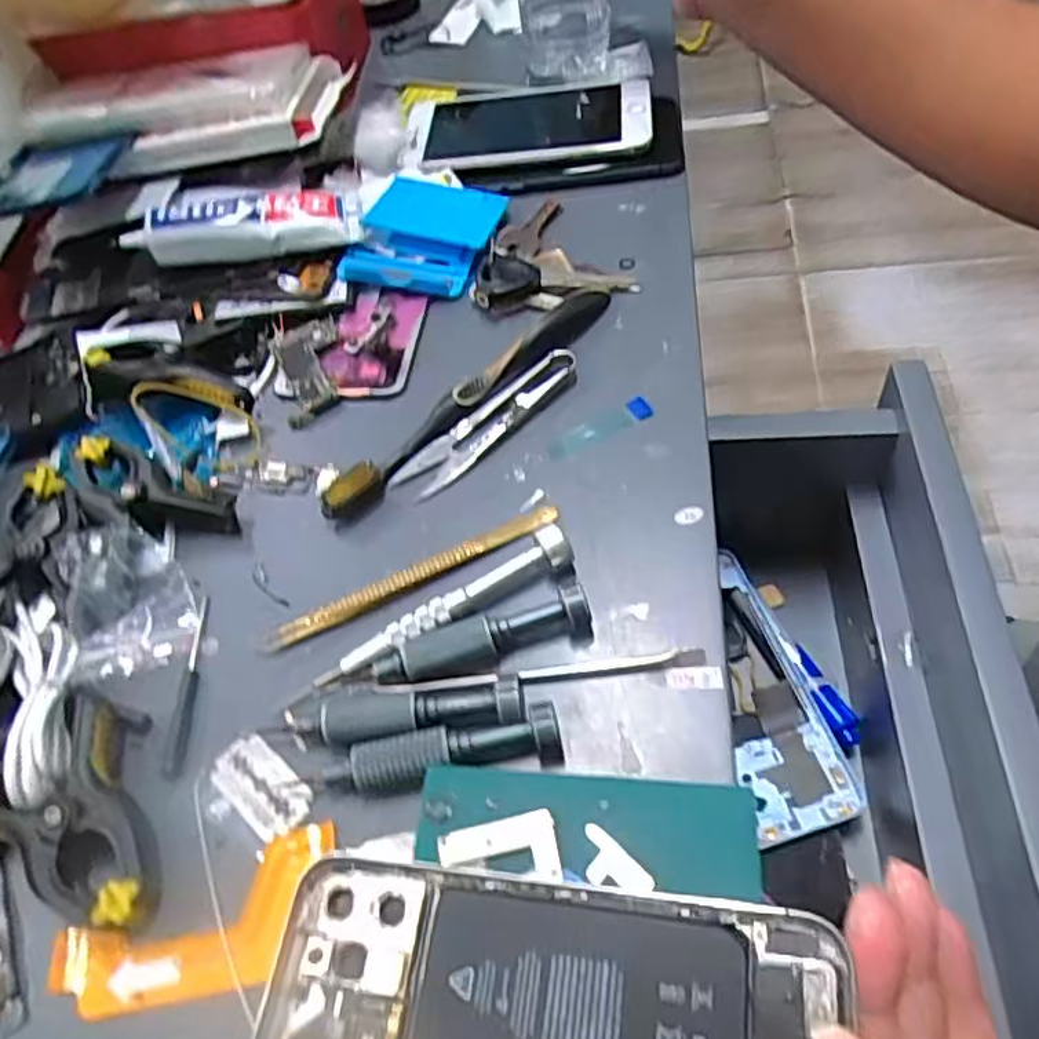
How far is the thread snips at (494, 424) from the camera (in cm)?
37.0
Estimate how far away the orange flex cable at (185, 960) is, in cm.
26.2
